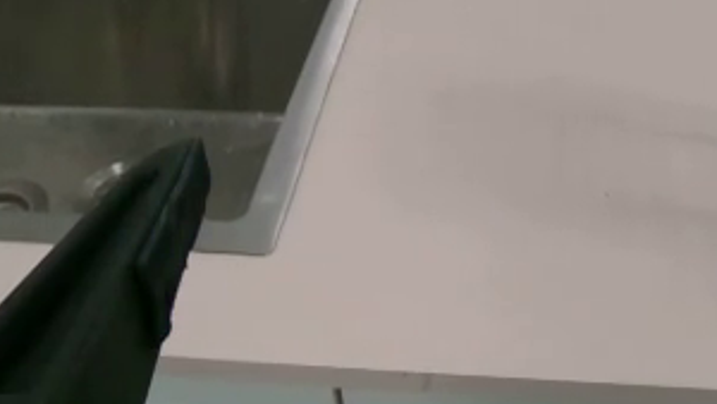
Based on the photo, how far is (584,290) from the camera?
366 millimetres

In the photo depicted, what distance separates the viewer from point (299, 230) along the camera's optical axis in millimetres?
416

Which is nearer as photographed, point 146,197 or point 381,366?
point 146,197

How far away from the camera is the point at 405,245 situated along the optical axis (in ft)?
1.316

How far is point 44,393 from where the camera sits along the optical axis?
0.082 m

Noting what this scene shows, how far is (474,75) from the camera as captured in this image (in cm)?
51.7

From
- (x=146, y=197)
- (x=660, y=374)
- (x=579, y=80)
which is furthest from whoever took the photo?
(x=579, y=80)

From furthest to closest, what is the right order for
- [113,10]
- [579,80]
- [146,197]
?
[113,10], [579,80], [146,197]

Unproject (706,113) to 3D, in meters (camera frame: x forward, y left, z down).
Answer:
(0.466, -0.218, -0.056)

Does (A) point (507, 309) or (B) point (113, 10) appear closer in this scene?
(A) point (507, 309)

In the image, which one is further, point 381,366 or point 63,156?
point 63,156

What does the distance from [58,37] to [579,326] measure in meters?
0.600

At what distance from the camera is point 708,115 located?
0.464 metres

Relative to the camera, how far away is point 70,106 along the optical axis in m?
0.799

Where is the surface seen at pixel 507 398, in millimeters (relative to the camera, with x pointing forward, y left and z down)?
(335, -65, 86)

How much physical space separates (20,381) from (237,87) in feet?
2.229

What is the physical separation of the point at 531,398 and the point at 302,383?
0.334 ft

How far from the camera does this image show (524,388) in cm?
33.2

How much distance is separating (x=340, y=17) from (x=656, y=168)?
26.5cm

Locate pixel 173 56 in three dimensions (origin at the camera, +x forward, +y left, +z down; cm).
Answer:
(75.0, 17.0, -13.6)

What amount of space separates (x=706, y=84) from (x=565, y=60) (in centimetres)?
9.5

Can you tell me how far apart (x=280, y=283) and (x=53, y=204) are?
0.383m

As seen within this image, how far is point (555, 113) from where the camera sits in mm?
478
